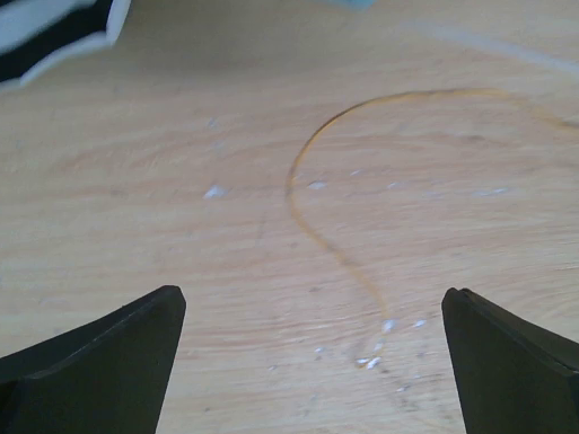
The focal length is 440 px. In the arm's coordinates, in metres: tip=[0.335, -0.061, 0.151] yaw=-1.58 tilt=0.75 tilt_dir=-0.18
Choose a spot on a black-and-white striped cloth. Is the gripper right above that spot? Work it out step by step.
Black-and-white striped cloth: pixel (11, 25)
Going straight down, the gripper lands at: (263, 246)
Gap right in the picture ≈ -0.139 m
Gap up in the picture ≈ 0.130 m
Picture right, in the arm's axes = (cos(yaw), sin(yaw)) = (cos(-1.58), sin(-1.58)) = (-0.009, -1.000)
Picture up, in the arm's axes = (-sin(yaw), cos(yaw)) = (1.000, -0.009)
Move = gap right × picture right + gap up × picture up = -0.139 × (-0.009, -1.000) + 0.130 × (1.000, -0.009) = (0.131, 0.138) m
New position = tip + move = (0.335, -0.061) + (0.131, 0.138) = (0.466, 0.077) m
Distance to move = √(0.131² + 0.138²) = 0.190 m
Lined up (within 0.02 m)? 0.190 ≥ 0.02, so no
